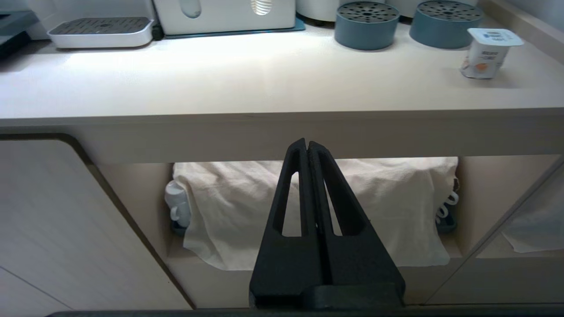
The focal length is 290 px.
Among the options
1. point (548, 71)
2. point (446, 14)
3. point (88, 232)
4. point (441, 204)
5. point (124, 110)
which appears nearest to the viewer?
point (124, 110)

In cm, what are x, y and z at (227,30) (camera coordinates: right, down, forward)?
(-11.7, -27.9, 60.7)

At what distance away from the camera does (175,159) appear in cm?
47.3

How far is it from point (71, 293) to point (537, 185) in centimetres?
123.1

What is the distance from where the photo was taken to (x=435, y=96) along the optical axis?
1.422 feet

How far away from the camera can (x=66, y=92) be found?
18.02 inches

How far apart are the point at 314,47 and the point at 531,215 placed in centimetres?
74.5

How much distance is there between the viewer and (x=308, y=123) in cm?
42.5

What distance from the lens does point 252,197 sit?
0.746 metres

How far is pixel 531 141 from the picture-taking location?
46.0 centimetres

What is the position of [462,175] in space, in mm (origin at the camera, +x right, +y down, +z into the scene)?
(476, 33, 760)

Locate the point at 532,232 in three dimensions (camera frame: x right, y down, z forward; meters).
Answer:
(0.698, 0.197, 0.801)

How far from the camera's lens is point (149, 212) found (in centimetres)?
68.7

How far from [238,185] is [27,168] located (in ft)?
1.347

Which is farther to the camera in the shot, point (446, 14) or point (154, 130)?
point (446, 14)

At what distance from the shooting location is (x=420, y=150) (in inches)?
18.52

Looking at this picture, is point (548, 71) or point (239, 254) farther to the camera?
point (239, 254)

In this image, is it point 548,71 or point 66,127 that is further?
point 548,71

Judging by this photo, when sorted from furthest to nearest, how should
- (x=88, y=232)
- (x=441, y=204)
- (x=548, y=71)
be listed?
(x=441, y=204), (x=88, y=232), (x=548, y=71)

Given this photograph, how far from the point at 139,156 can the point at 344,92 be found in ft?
1.134

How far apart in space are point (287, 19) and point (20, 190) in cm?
60.0

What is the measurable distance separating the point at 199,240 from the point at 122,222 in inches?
9.26

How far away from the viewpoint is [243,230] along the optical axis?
2.579 feet
